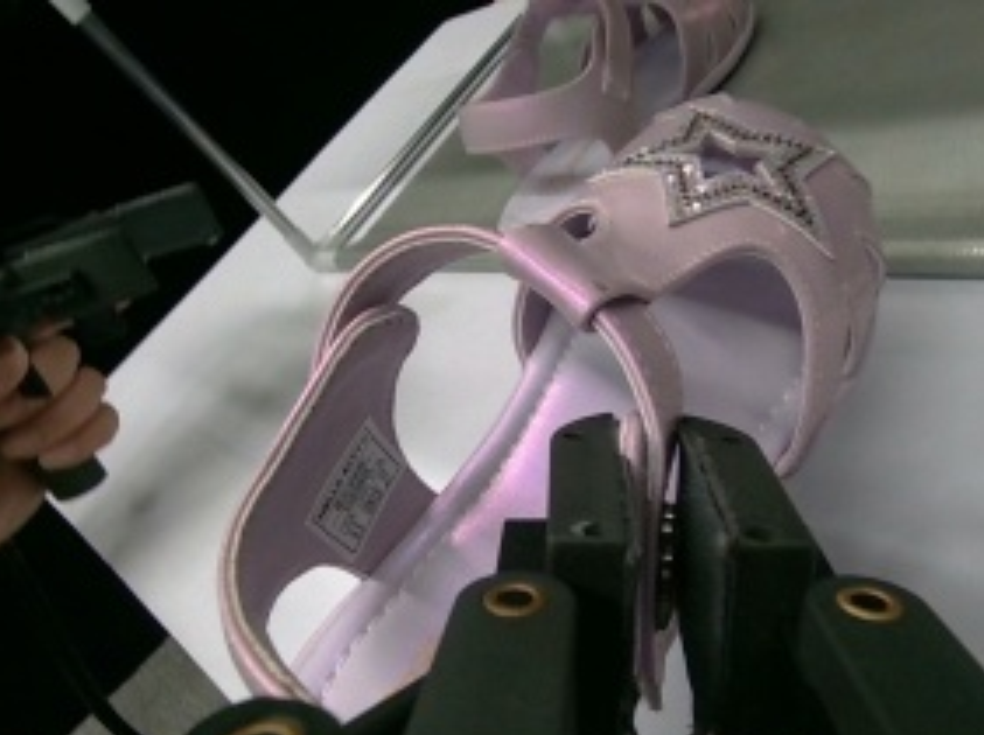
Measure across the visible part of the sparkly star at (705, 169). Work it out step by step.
True size: about 3.2 cm
Edge pixels: (626, 155), (802, 187)
Size in pixels = sqrt((802 - 626)^2 + (187 - 155)^2) = 179 px
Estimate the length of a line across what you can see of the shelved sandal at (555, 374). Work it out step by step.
True size: about 12.7 cm
Edge pixels: (221, 562), (871, 198)
Size in pixels = sqrt((871 - 221)^2 + (562 - 198)^2) = 745 px
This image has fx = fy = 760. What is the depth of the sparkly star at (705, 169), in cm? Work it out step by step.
Distance from the camera = focal length * true size / size in pixels = 760 * 3.2 / 179 = 13.6 cm
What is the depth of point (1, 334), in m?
0.266
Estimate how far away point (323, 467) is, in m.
0.138
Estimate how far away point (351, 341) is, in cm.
14.1
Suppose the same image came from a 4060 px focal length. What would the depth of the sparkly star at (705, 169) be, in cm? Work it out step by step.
Distance from the camera = focal length * true size / size in pixels = 4060 * 3.2 / 179 = 72.6 cm
